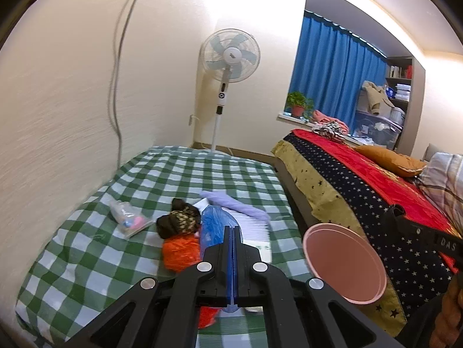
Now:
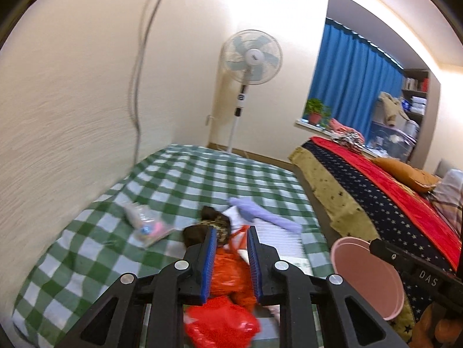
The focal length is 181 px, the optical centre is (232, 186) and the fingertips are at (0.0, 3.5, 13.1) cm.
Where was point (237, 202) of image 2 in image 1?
[208, 195]
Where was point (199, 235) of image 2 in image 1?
[168, 224]
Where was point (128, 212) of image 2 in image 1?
[112, 209]
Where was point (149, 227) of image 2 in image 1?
[130, 220]
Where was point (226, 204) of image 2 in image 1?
[199, 197]
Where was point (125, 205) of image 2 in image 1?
[110, 204]
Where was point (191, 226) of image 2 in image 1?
[162, 216]
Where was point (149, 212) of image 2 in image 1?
[129, 208]
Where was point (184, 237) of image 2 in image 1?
[157, 226]
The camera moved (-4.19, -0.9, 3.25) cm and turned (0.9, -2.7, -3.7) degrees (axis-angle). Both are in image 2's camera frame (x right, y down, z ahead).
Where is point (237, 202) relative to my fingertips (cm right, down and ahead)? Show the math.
In image 1: (208, 195)
Lens distortion: small
Corrected for the turn = (208, 195) rotated by (-0.9, 2.7, 3.7) degrees = (216, 197)
Parallax in x = 216 - 237 = -21 px
Pixels from centre = 216 - 232 = -16 px
Depth = (focal length * move right - pixels from centre * move ahead) / parallax = (181 * (-4.19) - (-16) * 3.25) / (-21) = (-758.39 - (-52)) / (-21) = -706.39 / (-21) = 33.6 cm
Right of the camera = (x - centre x) * depth / focal length = (237 - 232) * 33.6 / 181 = 0.9 cm
Down from the camera = (y - centre y) * depth / focal length = (202 - 186) * 33.6 / 181 = 3.0 cm
From the fingertips = (right, down, depth) - fingertips = (0.9, 3.0, 33.6) - (0.0, 3.5, 13.1) = (0.9, -0.5, 20.5) cm
Between the fingers? no
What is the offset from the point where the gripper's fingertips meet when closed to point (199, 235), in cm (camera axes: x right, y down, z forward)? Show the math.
In image 1: (168, 224)
Lens distortion: too large to triangulate
Depth ≈ 21.0 cm
Right of the camera ≈ -4.0 cm
Down from the camera ≈ 5.9 cm
From the fingertips = (right, down, depth) - fingertips = (-4.0, 5.9, 21.0) - (0.0, 3.5, 13.1) = (-4.0, 2.4, 7.9) cm
Between the fingers? no
